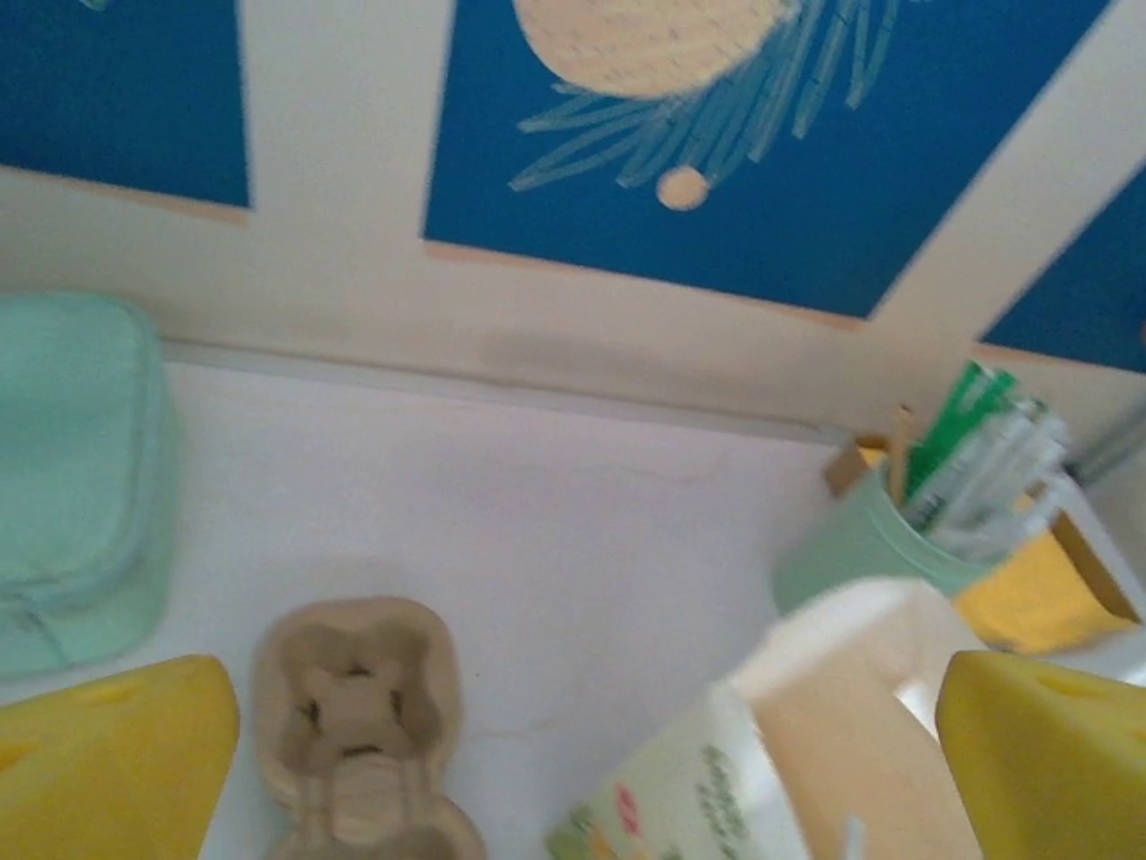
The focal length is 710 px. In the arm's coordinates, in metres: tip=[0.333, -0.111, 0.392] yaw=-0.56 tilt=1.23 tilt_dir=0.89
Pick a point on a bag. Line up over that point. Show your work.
Bag: at (806, 744)
Going straight down, the gripper lands: below the picture
Gap right in the picture ≈ 0.194 m
Gap up in the picture ≈ 0.091 m
Picture right, in the arm's axes = (cos(yaw), sin(yaw)) = (cos(-0.56), sin(-0.56)) = (0.847, -0.531)
Picture up, in the arm's axes = (-sin(yaw), cos(yaw)) = (0.531, 0.847)
Move = gap right × picture right + gap up × picture up = 0.194 × (0.847, -0.531) + 0.091 × (0.531, 0.847) = (0.213, -0.026) m
Goal = tip + move = (0.333, -0.111) + (0.213, -0.026) = (0.546, -0.137) m
Distance to move = √(0.213² + (-0.026)²) = 0.215 m
Lined up before moving (within 0.02 m)? 0.215 ≥ 0.02, so no
